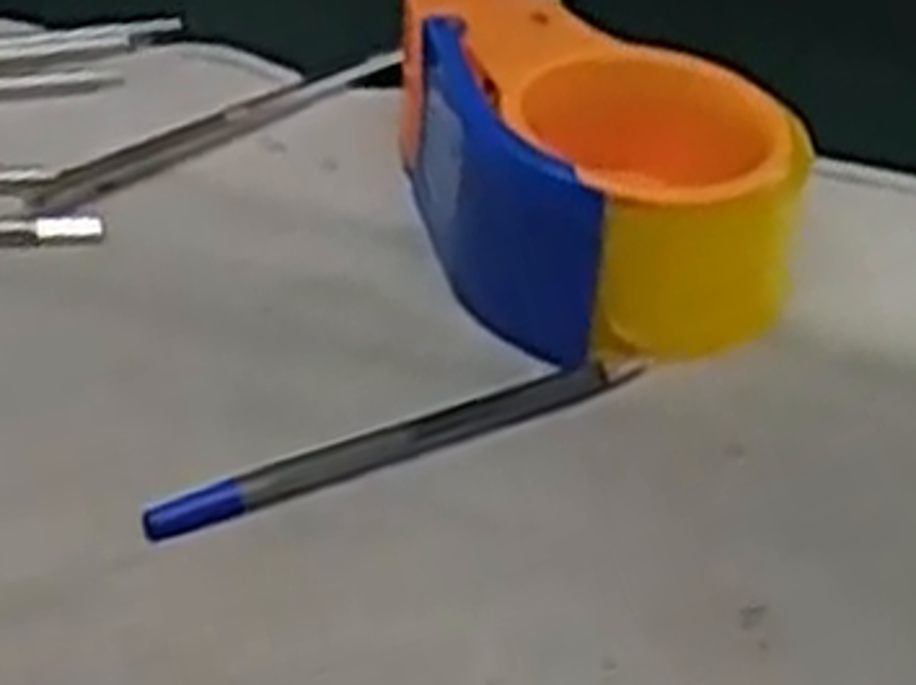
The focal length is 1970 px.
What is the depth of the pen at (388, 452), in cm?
48.9
